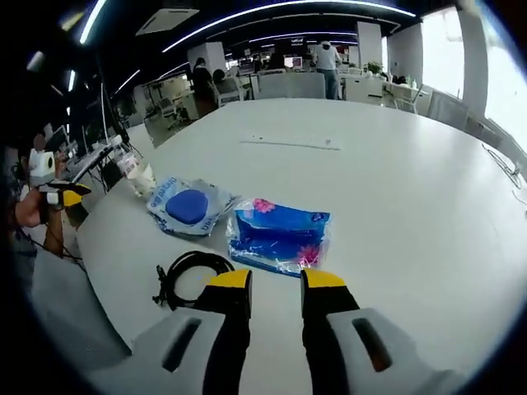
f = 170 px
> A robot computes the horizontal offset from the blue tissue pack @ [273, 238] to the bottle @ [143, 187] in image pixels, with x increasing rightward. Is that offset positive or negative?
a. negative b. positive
a. negative
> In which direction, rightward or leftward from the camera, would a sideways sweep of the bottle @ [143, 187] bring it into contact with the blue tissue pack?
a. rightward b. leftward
a. rightward
